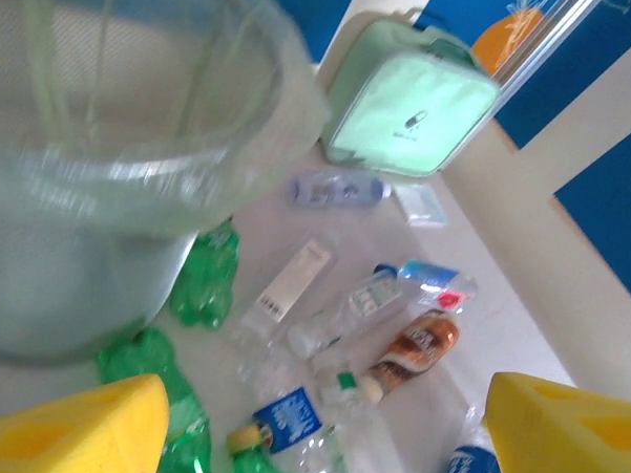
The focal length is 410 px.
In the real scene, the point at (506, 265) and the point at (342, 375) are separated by 0.53 m, point to point.
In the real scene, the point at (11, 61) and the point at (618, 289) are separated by 0.86 m, point to point.
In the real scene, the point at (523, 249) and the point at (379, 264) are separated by 0.40 m, point to point.
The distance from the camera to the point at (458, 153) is 0.93 m.
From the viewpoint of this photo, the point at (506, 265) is 0.83 m away.
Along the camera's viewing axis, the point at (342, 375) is 0.44 m out.
